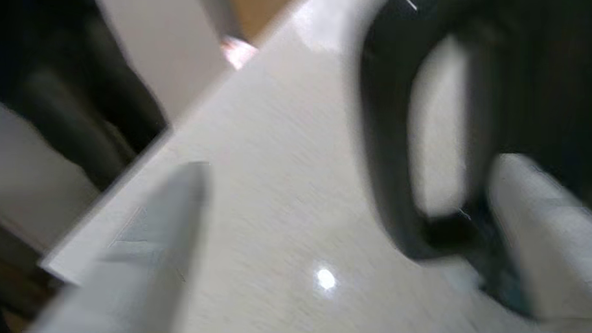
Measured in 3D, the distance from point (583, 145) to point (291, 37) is 523 millimetres.
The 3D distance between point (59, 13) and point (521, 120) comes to 1158 millimetres.
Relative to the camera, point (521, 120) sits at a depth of 165 millimetres.
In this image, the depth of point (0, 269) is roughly 1431 millimetres.
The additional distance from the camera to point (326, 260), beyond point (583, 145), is 179 millimetres.
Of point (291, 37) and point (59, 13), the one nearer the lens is point (291, 37).
